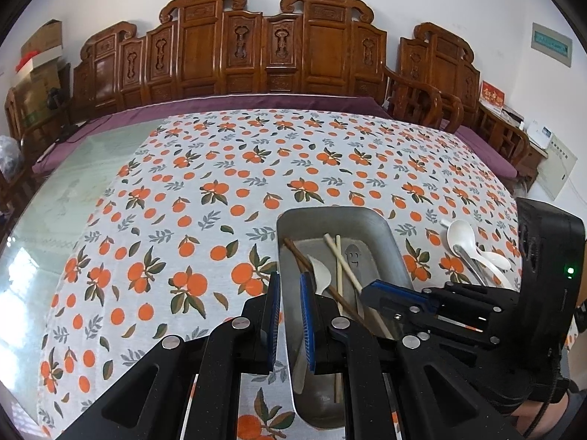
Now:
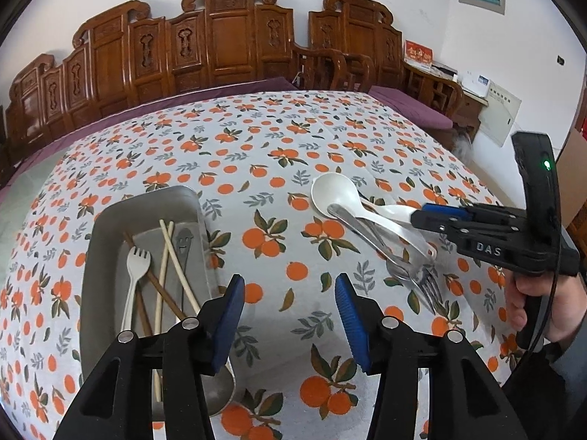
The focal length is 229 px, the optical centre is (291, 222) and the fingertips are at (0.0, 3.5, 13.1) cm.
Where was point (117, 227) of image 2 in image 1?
[287, 230]
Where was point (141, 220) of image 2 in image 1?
[312, 228]
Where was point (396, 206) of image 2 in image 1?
[492, 253]
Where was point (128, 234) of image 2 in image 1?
[289, 239]
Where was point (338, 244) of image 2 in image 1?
[461, 277]
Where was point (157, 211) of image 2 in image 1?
[330, 224]
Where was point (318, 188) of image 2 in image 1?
[452, 231]
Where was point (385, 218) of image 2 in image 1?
[490, 262]
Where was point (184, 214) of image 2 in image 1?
[354, 232]
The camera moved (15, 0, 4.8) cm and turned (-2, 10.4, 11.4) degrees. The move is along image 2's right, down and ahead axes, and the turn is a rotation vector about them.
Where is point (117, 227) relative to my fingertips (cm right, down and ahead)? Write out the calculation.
Same point in image 1: (287, 230)
Lens distortion: too large to triangulate
Depth by eye ≈ 20.6 cm
Right of the camera ≈ -19.8 cm
Down from the camera ≈ 0.5 cm
Offset = (right, down, depth) − fingertips = (-19.8, 0.5, 20.6) − (0.0, 3.5, 13.1) = (-19.8, -3.0, 7.5) cm
Between the fingers? no
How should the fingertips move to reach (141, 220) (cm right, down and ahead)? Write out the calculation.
Same point in image 1: (312, 228)
Lens distortion: too large to triangulate
Depth by eye ≈ 22.1 cm
Right of the camera ≈ -17.1 cm
Down from the camera ≈ -0.3 cm
Offset = (right, down, depth) − fingertips = (-17.1, -0.3, 22.1) − (0.0, 3.5, 13.1) = (-17.1, -3.8, 9.0) cm
Between the fingers? no
